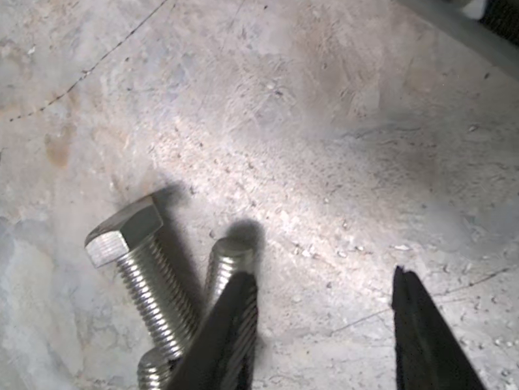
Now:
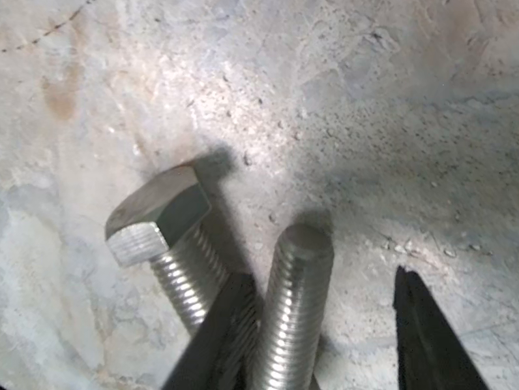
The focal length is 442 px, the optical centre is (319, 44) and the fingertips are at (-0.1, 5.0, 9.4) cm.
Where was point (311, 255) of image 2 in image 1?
[235, 254]
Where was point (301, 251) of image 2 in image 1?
[228, 252]
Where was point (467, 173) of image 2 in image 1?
[349, 190]
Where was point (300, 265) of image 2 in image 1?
[228, 263]
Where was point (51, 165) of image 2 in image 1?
[48, 203]
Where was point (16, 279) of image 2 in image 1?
[17, 299]
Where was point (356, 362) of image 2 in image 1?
[279, 352]
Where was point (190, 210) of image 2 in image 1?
[146, 223]
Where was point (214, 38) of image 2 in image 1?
[168, 100]
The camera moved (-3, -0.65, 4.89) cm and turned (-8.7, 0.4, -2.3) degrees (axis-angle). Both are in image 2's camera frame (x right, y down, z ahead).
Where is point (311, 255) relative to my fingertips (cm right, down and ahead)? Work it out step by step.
In image 1: (235, 254)
Lens distortion: small
With the camera's turn undone = (235, 254) rotated by (8.7, -0.4, 2.3) degrees = (230, 174)
Parallax in x = 230 - 311 = -81 px
Pixels from centre = 230 - 319 = -89 px
Depth = (focal length * move right - pixels from centre * move ahead) / parallax = (442 * (-3) - (-89) * 4.89) / (-81) = (-1326 - (-435.21)) / (-81) = -890.79 / (-81) = 11.0 cm
Right of the camera ≈ -0.2 cm
Down from the camera ≈ 4.9 cm
From the fingertips = (right, down, depth) - fingertips = (-0.2, 4.9, 11.0) - (-0.1, 5.0, 9.4) = (-0.1, -0.1, 1.6) cm
If I closed now, would that point be between the fingertips? maybe
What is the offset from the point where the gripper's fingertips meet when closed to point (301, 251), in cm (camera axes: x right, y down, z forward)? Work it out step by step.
In image 1: (228, 252)
Lens distortion: small
With the camera's turn undone = (228, 252) rotated by (8.7, -0.4, 2.3) degrees = (223, 172)
Parallax in y = 172 - 251 = -79 px
Pixels from centre = 172 - 44 = 128 px
Depth = (focal length * move down - pixels from centre * move ahead) / parallax = (442 * (-0.65) - 128 * 4.89) / (-79) = (-287.3 - 625.92) / (-79) = -913.22 / (-79) = 11.6 cm
Right of the camera ≈ -0.5 cm
Down from the camera ≈ 5.1 cm
From the fingertips = (right, down, depth) - fingertips = (-0.5, 5.1, 11.6) - (-0.1, 5.0, 9.4) = (-0.4, 0.1, 2.2) cm
If I closed now, would that point be between the fingertips? no
